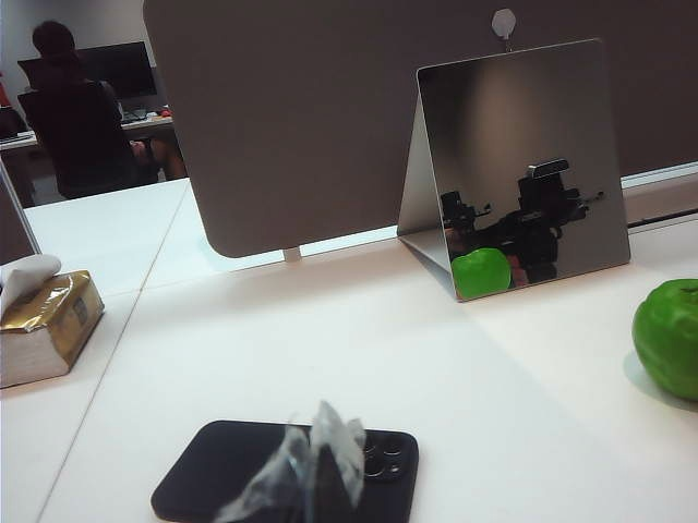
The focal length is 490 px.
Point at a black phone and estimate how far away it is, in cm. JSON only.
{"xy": [223, 463], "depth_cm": 33.1}
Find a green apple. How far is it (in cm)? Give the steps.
Position in the image: (668, 337)
Edges: (664, 282), (664, 390)
Size in the image = 390 − 282 = 108 px
Real size ≈ 7.3 cm
Distance = focal length × real size / size in the image = 490 × 7.3 / 108 = 33.1 cm
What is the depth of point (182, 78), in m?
0.559
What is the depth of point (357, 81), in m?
0.600
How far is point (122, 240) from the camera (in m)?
0.880
